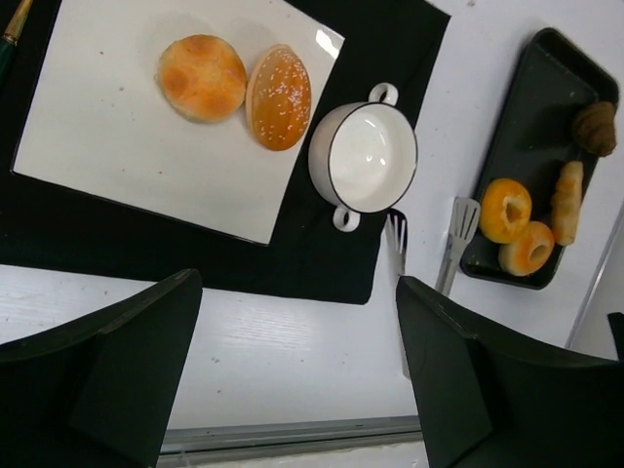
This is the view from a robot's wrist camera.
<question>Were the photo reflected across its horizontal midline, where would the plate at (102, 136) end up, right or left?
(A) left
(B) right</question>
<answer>A</answer>
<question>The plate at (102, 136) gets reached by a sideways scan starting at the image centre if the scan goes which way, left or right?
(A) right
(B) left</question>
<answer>B</answer>
